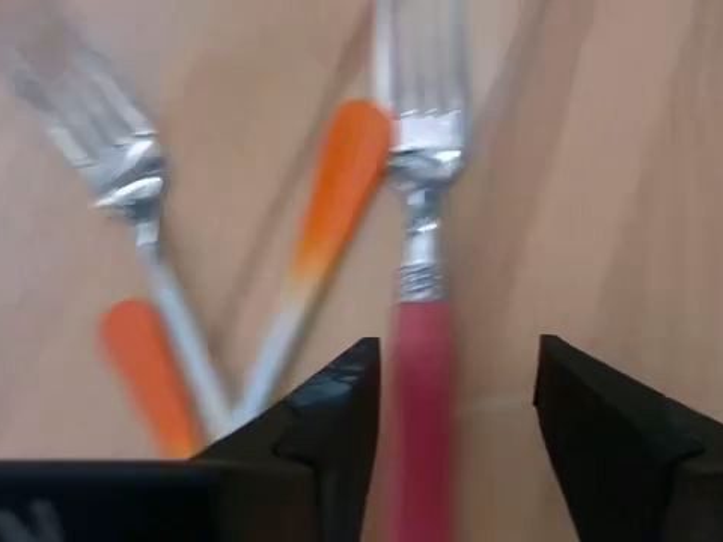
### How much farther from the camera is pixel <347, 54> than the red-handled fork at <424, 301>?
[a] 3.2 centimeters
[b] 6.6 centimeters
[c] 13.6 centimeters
[a]

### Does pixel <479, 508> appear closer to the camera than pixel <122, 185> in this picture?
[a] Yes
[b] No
[a]

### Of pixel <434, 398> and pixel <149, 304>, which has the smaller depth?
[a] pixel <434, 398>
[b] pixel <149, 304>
[a]

